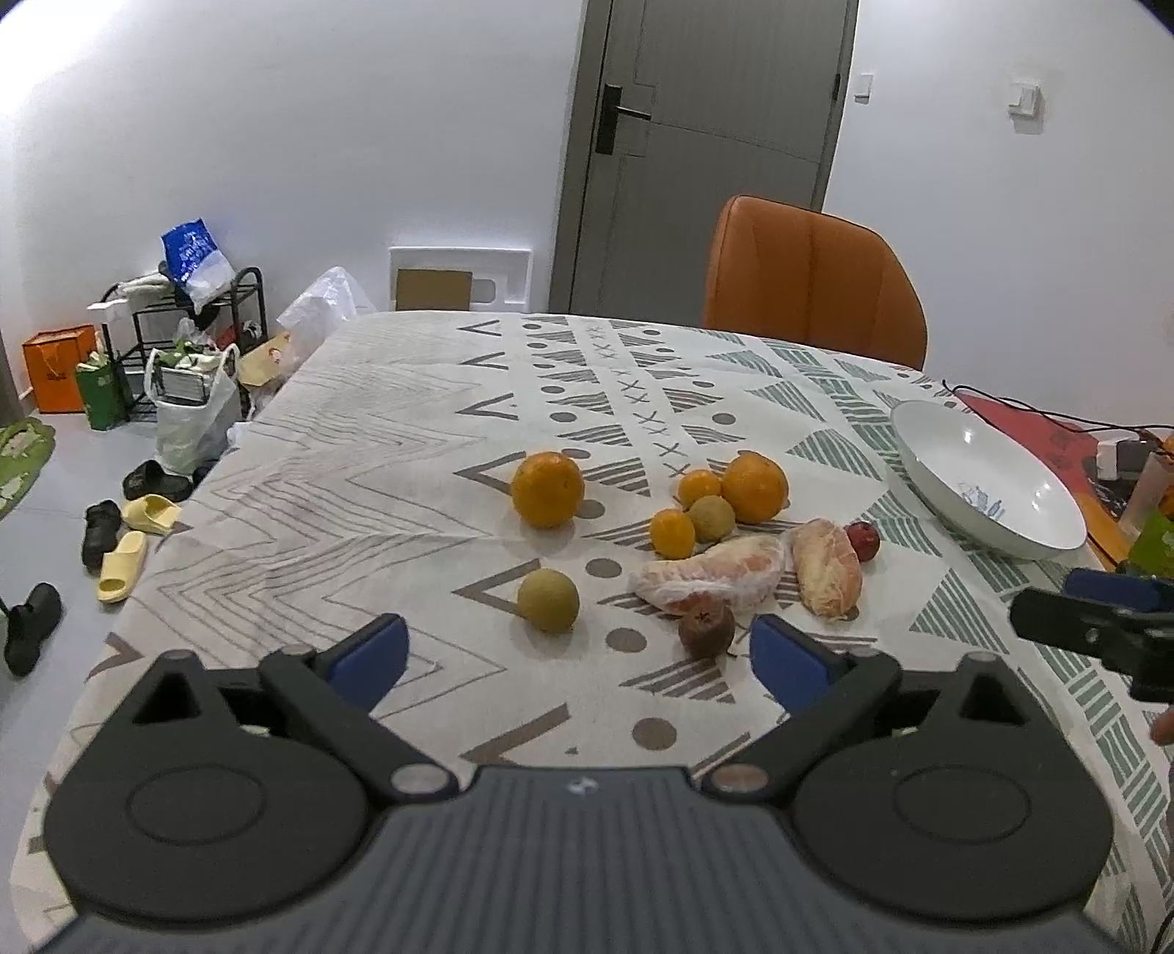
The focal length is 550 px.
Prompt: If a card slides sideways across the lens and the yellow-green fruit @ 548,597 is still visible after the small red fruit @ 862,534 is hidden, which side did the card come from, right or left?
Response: right

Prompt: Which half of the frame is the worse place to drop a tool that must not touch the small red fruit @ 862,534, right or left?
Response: right

